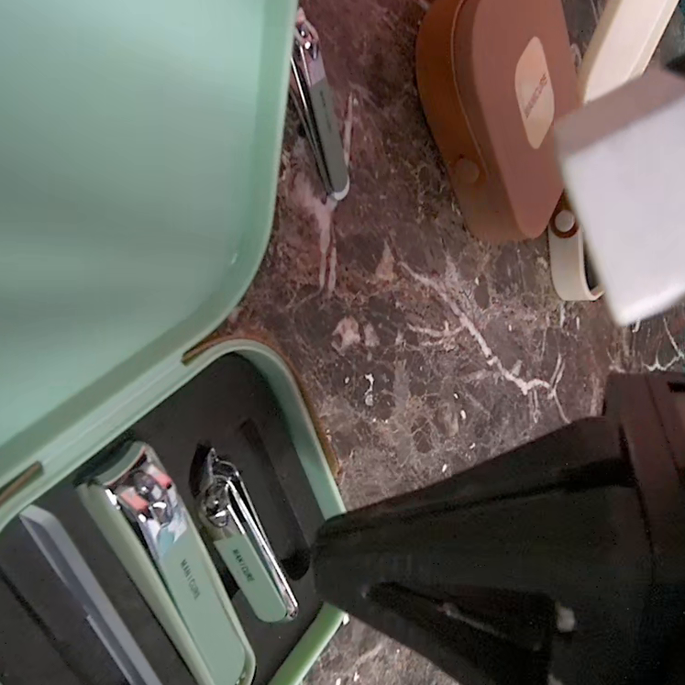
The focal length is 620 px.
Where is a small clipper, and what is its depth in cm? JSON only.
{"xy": [237, 535], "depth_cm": 18.3}
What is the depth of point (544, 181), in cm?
31.2
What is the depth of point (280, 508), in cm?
20.1
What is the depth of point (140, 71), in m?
0.119
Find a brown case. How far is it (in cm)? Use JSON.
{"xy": [494, 42], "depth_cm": 26.2}
